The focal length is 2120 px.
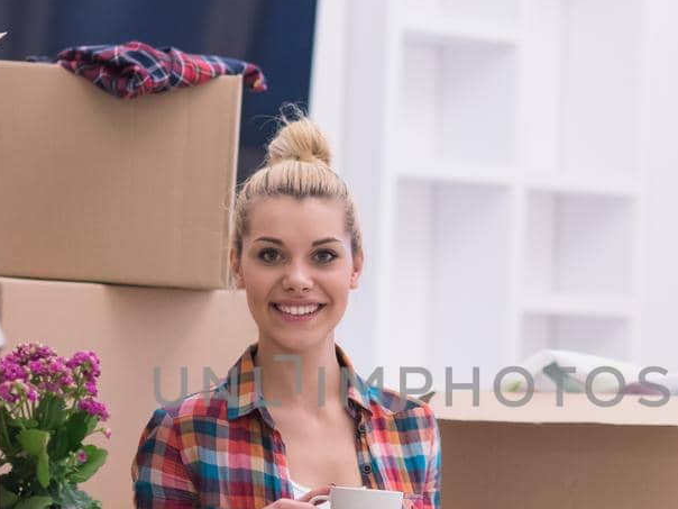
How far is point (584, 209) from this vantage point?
4.68 m

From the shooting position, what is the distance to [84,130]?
8.73 ft

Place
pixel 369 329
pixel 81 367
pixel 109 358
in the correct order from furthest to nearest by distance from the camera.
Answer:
pixel 369 329 > pixel 109 358 > pixel 81 367

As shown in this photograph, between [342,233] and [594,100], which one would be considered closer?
[342,233]

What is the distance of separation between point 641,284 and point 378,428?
244 cm

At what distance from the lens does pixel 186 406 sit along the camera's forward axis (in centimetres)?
229

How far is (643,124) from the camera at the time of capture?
4.58 metres

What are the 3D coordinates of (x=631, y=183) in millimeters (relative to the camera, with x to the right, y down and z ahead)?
(629, -152, 4558)

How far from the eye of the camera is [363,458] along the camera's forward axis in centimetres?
231

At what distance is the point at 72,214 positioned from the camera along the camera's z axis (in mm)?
2655

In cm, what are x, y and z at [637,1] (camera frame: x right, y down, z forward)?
(64, -55, 460)

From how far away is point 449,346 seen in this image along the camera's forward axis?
4464 mm

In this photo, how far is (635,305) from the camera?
14.9 ft

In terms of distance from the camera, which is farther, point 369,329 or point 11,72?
point 369,329

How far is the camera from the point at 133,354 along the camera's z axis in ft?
8.77

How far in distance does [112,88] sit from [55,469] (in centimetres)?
72

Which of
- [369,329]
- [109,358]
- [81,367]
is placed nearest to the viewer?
[81,367]

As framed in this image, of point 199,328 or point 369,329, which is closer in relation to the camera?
point 199,328

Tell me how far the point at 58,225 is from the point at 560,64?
229cm

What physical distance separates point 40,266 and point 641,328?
91.8 inches

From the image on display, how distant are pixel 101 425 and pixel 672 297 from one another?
8.56ft

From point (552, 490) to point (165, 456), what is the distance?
0.71 m

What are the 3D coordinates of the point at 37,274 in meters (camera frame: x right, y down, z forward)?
(-0.38, 0.03, 2.66)
